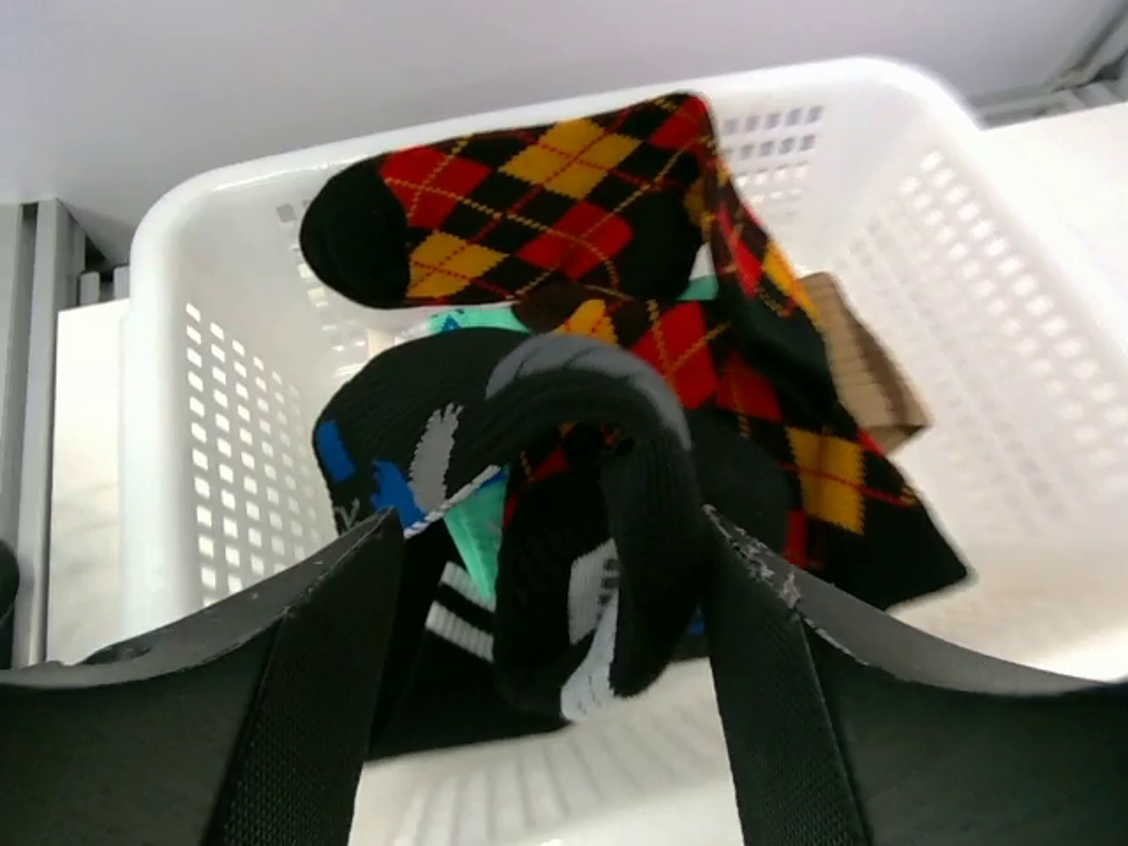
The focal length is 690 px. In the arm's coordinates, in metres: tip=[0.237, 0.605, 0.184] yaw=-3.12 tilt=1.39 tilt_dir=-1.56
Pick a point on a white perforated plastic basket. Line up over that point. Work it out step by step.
White perforated plastic basket: at (228, 212)
Where the gripper would land: (535, 629)
Offset right in the picture ≈ -0.124 m
Offset up in the picture ≈ 0.150 m
Picture right, in the arm's axes = (cos(yaw), sin(yaw)) = (cos(-3.12), sin(-3.12)) = (-1.000, -0.022)
Picture up, in the arm's axes = (-sin(yaw), cos(yaw)) = (0.022, -1.000)
Move = offset right × picture right + offset up × picture up = -0.124 × (-1.000, -0.022) + 0.150 × (0.022, -1.000) = (0.127, -0.147) m
New position = tip + move = (0.237, 0.605) + (0.127, -0.147) = (0.364, 0.458) m
Distance to move = √(0.127² + (-0.147)²) = 0.194 m
Already lined up (within 0.02 m)? 0.194 ≥ 0.02, so no
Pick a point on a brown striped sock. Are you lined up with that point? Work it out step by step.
Brown striped sock: at (862, 362)
Where the gripper would land: (535, 629)
Offset right in the picture ≈ 0.129 m
Offset up in the picture ≈ 0.105 m
Picture right, in the arm's axes = (cos(yaw), sin(yaw)) = (cos(-3.12), sin(-3.12)) = (-1.000, -0.022)
Picture up, in the arm's axes = (-sin(yaw), cos(yaw)) = (0.022, -1.000)
Move = offset right × picture right + offset up × picture up = 0.129 × (-1.000, -0.022) + 0.105 × (0.022, -1.000) = (-0.127, -0.108) m
New position = tip + move = (0.237, 0.605) + (-0.127, -0.108) = (0.110, 0.497) m
Distance to move = √((-0.127)² + (-0.108)²) = 0.167 m
Lined up (within 0.02 m)? 0.167 ≥ 0.02, so no
